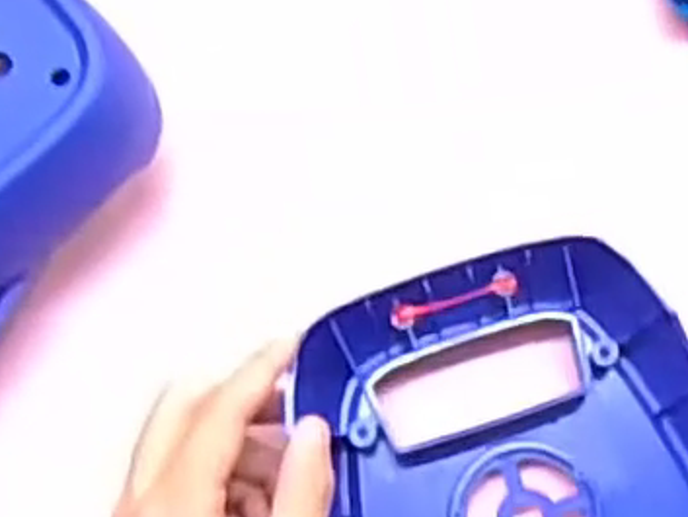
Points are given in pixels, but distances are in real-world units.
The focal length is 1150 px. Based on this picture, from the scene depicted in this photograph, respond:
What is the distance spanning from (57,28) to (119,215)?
7.7 centimetres

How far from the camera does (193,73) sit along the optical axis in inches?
19.02

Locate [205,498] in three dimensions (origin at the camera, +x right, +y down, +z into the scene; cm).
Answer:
(-4.4, 7.7, 36.9)

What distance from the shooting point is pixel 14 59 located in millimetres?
431

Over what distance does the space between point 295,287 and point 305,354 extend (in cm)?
10.7

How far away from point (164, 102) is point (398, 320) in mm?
135

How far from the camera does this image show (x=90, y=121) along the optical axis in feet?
1.41

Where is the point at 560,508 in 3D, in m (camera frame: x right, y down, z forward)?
(0.081, 0.093, 0.417)

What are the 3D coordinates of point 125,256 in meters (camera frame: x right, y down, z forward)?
(-0.088, 0.000, 0.481)

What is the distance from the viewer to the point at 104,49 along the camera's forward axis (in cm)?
42.9

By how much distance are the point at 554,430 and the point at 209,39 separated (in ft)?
0.70

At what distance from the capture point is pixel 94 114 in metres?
0.43

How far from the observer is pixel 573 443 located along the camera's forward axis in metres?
0.43

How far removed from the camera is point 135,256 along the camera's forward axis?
1.587 ft

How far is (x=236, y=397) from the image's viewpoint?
38.8 cm

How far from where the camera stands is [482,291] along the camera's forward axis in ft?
1.41
